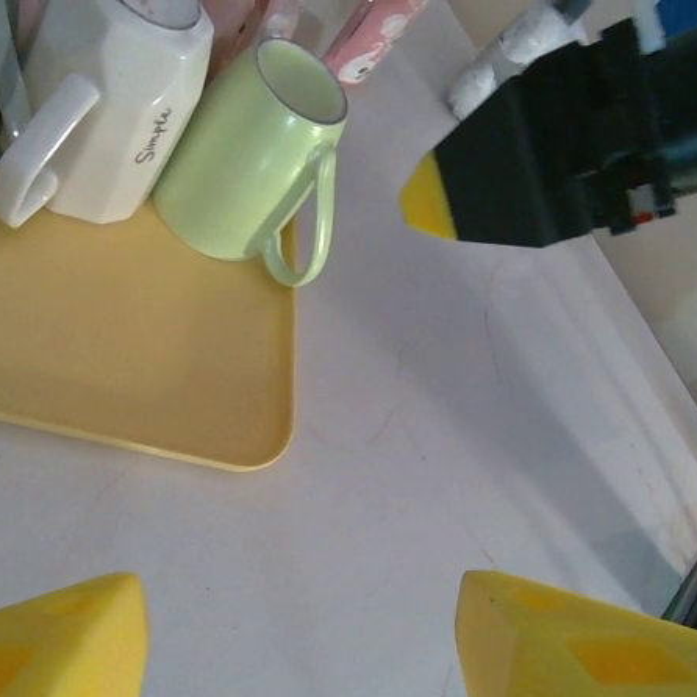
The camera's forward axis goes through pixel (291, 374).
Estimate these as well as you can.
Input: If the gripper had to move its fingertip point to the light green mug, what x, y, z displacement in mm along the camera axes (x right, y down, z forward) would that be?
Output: (-19, -147, 211)
